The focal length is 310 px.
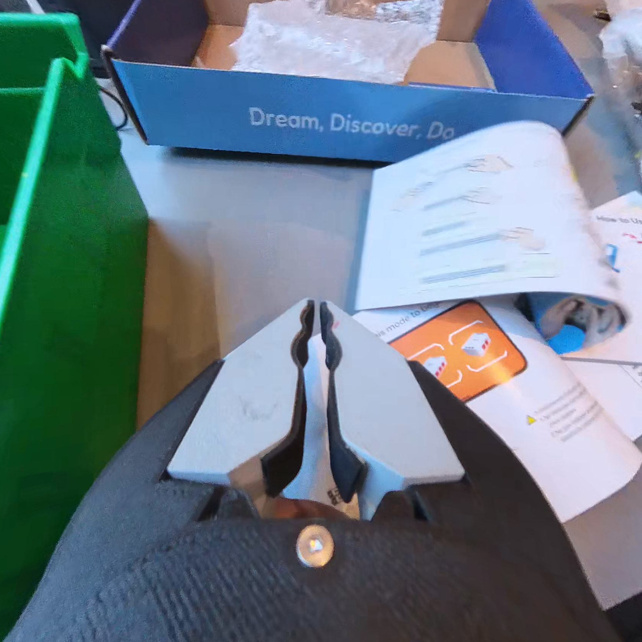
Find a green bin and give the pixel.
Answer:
(31, 243)

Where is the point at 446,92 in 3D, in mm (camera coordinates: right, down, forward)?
(84, -151, 210)

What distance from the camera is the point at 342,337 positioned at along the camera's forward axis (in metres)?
0.10

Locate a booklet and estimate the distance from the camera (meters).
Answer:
(467, 219), 0.183 meters

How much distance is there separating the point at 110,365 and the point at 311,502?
0.370 feet

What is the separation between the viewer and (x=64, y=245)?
10.7cm

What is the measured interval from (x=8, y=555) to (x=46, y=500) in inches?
0.66

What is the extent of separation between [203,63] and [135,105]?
14.3 cm

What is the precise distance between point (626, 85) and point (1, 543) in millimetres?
500

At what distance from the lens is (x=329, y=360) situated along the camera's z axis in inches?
4.23

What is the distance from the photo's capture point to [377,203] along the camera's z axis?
0.735 ft

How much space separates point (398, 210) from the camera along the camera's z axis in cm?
21.1

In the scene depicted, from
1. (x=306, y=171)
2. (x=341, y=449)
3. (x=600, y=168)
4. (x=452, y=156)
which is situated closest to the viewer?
(x=341, y=449)

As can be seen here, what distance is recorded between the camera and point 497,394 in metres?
0.15

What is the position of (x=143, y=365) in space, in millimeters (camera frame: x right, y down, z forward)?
(-101, 26, 174)

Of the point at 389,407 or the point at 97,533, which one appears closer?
the point at 97,533

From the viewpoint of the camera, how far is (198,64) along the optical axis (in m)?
0.31

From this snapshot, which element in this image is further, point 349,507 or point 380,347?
point 349,507

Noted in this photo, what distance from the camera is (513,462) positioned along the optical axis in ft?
0.22
